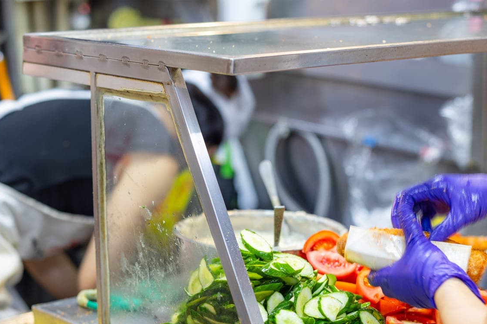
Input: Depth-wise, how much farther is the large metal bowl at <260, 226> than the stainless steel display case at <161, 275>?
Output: 0.31 m
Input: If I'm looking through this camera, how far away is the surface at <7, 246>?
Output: 2.40 m
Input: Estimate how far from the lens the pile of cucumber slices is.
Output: 1.49 m
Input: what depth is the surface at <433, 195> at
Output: 1.50 m
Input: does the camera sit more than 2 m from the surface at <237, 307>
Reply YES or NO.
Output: NO
